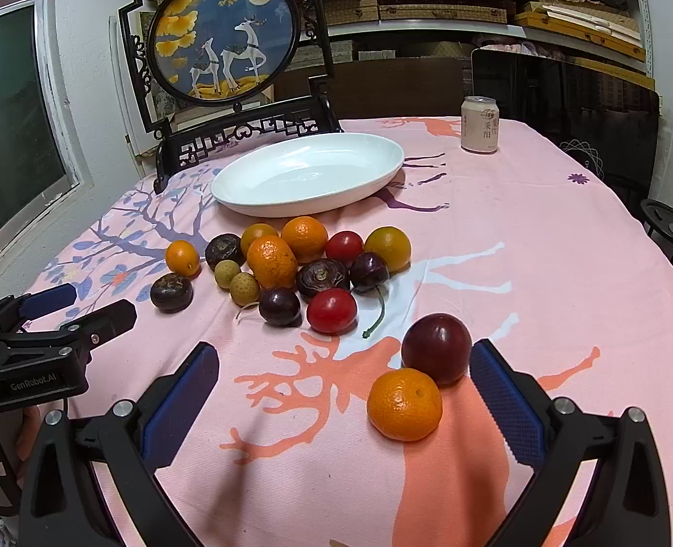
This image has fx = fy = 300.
Operator: Report the depth value at the point at column 469, row 232.
Robot: 10.5 in.
Operator: Does the point at column 438, row 283 lie beyond 5 in of the camera?
Robot: Yes.
Operator: Which one's further back, the point at column 273, row 430 or the point at column 220, row 151?
Robot: The point at column 220, row 151.
